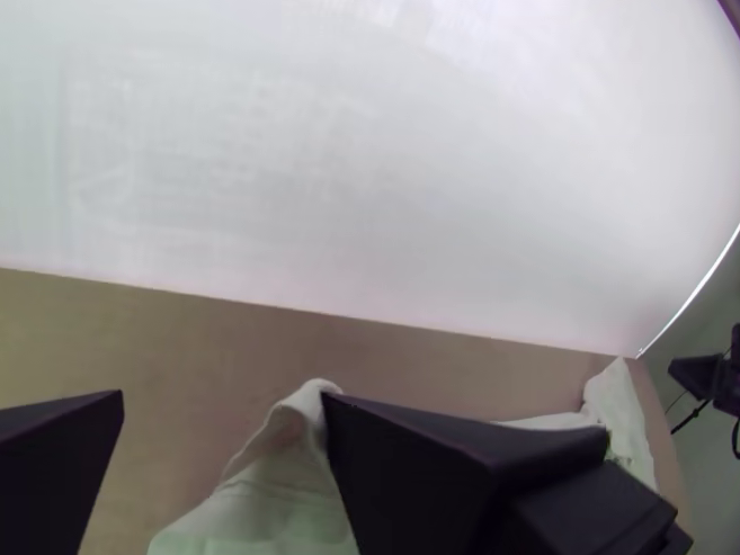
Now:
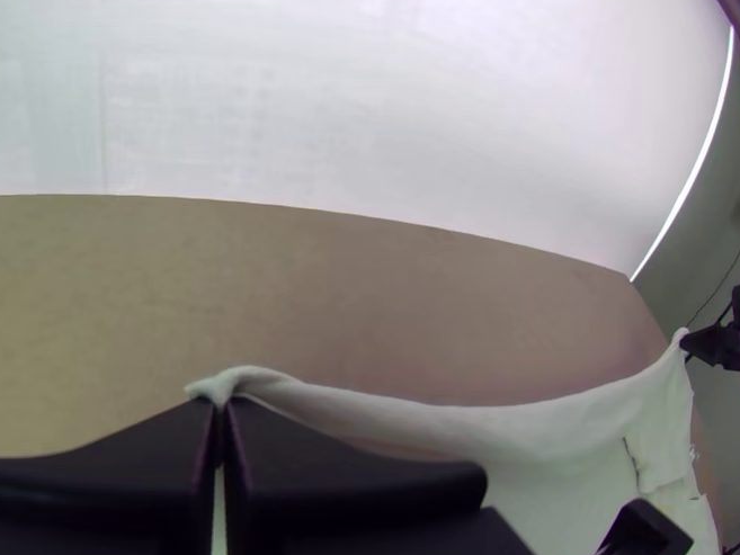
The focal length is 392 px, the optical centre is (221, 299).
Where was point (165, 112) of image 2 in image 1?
[129, 157]
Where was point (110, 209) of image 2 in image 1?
[40, 306]
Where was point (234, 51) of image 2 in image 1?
[259, 66]
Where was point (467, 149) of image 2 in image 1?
[541, 242]
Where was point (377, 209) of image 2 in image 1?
[417, 310]
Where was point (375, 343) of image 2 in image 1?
hidden
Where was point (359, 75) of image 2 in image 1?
[445, 134]
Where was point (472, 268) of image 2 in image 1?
[517, 399]
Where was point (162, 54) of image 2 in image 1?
[132, 60]
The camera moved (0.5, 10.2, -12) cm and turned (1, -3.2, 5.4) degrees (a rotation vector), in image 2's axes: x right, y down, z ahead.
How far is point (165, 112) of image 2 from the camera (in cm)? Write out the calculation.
Match in image 1: (129, 157)
Lens distortion: too large to triangulate
Estimated depth ≈ 32.5 cm
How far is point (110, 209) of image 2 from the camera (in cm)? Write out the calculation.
Match in image 1: (40, 306)
Lens distortion: too large to triangulate
Estimated depth ≈ 34.7 cm
